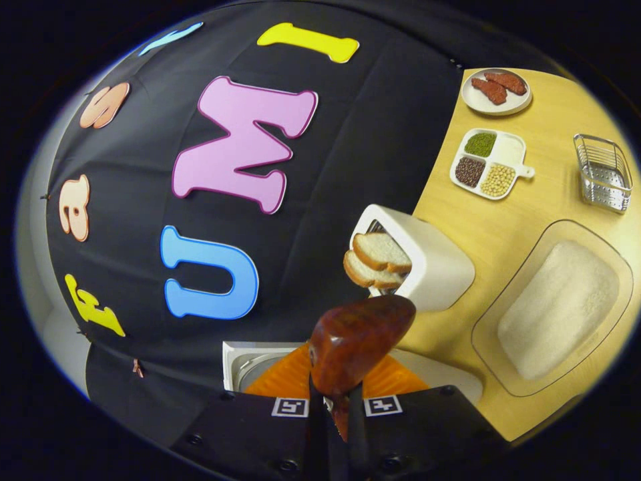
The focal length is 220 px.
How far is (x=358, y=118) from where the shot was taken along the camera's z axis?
457mm

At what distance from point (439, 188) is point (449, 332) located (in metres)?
0.361

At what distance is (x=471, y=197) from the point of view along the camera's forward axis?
0.342 m

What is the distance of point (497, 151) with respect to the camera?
0.262 m

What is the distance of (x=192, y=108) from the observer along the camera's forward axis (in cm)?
35.7

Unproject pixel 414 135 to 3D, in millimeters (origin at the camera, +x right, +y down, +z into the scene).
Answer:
(263, -342, 501)

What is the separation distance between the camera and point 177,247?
481 millimetres

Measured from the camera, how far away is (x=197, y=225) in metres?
0.478

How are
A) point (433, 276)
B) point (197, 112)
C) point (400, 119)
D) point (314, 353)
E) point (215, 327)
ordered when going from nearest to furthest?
point (314, 353) → point (433, 276) → point (197, 112) → point (400, 119) → point (215, 327)

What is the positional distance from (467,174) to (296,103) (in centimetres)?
42.7

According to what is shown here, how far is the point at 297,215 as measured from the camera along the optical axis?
53.0cm

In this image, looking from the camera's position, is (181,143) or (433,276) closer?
(433,276)

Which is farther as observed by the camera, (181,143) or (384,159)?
(384,159)

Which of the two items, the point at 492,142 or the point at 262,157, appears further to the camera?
the point at 262,157

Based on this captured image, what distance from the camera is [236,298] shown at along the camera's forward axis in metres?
0.575

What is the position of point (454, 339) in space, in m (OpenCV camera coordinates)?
(0.258, 0.219, 0.315)

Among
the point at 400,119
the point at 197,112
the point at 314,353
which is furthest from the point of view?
the point at 400,119

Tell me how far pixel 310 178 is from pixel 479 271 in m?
0.434

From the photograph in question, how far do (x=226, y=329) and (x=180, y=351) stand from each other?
0.260 meters

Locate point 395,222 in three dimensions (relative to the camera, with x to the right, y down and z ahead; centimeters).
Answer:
(12.3, -3.5, 33.8)

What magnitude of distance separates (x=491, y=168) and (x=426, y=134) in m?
0.302

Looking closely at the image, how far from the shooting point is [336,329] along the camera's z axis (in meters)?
0.067

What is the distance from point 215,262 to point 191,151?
0.332 meters
